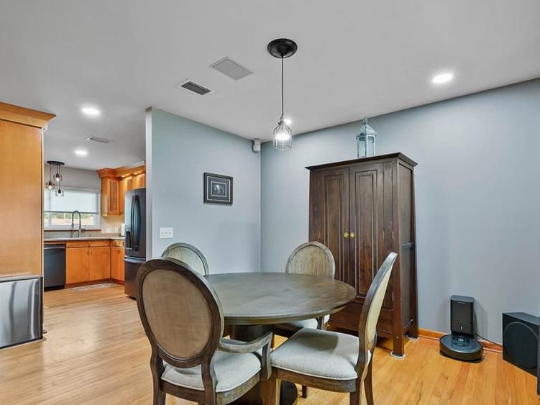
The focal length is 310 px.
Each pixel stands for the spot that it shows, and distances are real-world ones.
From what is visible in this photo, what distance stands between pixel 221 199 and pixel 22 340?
2469mm

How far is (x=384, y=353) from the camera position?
2693mm

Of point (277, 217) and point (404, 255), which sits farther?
point (277, 217)

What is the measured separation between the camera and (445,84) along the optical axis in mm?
2759

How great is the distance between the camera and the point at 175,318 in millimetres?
1303

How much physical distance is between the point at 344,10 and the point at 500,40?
3.71ft

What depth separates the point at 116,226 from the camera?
7.11m

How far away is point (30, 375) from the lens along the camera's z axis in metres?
2.34

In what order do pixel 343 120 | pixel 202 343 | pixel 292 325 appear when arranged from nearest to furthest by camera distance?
pixel 202 343, pixel 292 325, pixel 343 120

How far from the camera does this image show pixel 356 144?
363 centimetres

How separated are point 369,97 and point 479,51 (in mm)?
960

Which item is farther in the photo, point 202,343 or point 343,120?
point 343,120

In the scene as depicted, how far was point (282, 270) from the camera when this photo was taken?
427cm

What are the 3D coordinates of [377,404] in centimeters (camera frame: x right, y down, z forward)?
(68, 128, 189)

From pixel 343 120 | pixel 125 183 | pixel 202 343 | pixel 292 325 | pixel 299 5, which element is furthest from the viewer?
pixel 125 183

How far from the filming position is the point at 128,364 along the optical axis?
99.7 inches

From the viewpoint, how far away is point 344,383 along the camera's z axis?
140 centimetres

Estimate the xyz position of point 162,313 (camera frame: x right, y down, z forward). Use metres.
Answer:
(-0.46, 0.48, 1.33)

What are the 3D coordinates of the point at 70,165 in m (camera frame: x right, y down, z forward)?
(-3.99, -0.71, 6.38)

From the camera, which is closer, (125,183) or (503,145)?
(503,145)

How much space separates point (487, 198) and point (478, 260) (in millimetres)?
577

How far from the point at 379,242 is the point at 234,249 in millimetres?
1995

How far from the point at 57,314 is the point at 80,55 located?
330 centimetres
